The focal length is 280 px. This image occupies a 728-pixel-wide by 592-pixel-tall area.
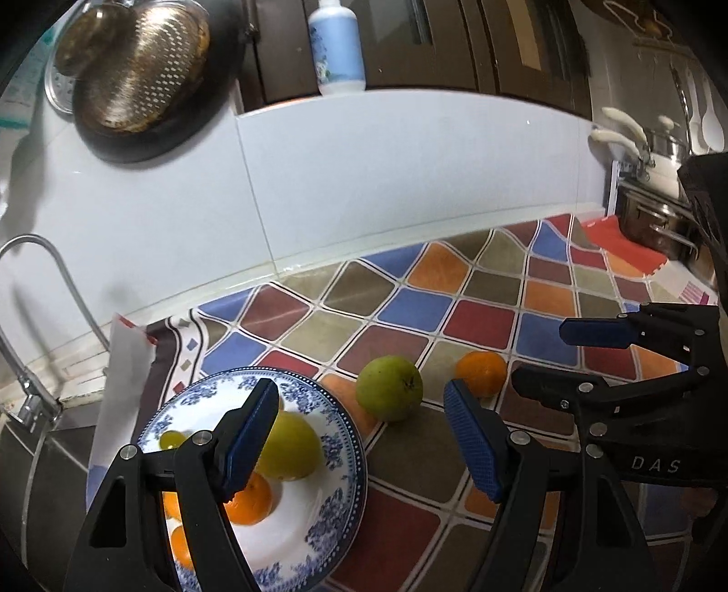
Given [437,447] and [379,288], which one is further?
[379,288]

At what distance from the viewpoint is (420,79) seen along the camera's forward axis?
0.31 meters

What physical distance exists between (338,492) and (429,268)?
285 millimetres

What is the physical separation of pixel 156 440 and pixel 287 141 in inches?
13.33

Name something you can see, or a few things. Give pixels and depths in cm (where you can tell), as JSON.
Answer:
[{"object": "white sheet", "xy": [125, 364], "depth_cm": 23.7}, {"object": "blue-patterned plate", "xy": [336, 478], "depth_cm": 15.9}, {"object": "orange", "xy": [482, 373], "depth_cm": 18.7}, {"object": "yellow-green fruit", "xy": [295, 446], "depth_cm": 15.5}, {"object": "bottle", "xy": [336, 45]}, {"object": "dark pan", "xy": [136, 68]}]

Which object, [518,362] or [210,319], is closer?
[518,362]

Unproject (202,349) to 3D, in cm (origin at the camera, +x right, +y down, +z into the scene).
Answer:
(-19.9, 5.1, 30.9)

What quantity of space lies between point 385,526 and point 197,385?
0.719ft

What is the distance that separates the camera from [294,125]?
10.13 inches

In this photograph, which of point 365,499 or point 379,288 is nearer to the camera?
point 365,499

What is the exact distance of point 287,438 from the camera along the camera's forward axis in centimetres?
15.6

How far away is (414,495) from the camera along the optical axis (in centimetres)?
15.1

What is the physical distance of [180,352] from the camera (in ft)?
1.01

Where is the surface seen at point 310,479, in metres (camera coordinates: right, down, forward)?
(-0.035, 0.116, 0.164)

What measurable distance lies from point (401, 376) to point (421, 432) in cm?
4.9

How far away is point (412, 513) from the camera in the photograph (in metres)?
0.14

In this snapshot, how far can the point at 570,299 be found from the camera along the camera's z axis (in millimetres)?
280

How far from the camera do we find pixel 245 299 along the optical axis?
1.039 ft
